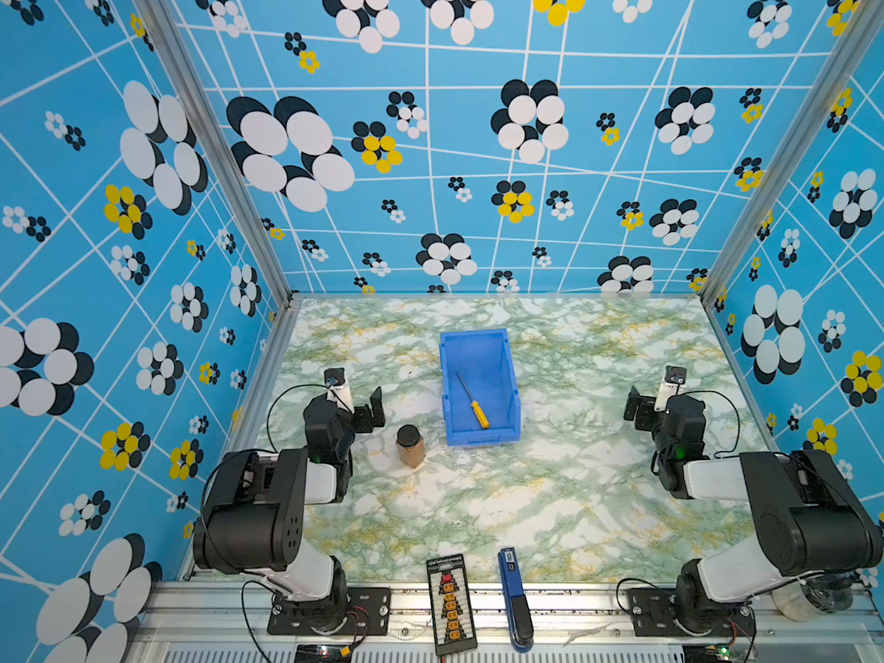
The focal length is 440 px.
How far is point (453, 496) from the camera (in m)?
0.881
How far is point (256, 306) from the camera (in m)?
1.139
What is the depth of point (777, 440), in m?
0.991
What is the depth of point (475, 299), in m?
1.223
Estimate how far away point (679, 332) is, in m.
1.147
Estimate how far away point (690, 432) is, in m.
0.720
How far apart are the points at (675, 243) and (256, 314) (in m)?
1.088
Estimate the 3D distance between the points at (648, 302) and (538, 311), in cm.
30.5
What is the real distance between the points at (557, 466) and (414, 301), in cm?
57.4
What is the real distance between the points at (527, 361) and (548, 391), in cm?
9.7
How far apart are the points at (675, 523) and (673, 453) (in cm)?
19.7
